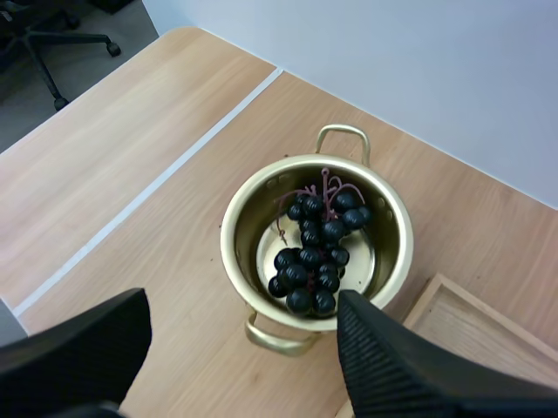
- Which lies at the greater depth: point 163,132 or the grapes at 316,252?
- point 163,132
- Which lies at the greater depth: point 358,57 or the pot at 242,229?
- point 358,57
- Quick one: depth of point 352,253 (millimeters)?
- 351 mm
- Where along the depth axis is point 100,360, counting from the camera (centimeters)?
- 8.7 cm
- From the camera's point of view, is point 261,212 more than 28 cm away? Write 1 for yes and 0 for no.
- 1
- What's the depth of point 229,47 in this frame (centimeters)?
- 53.0 cm
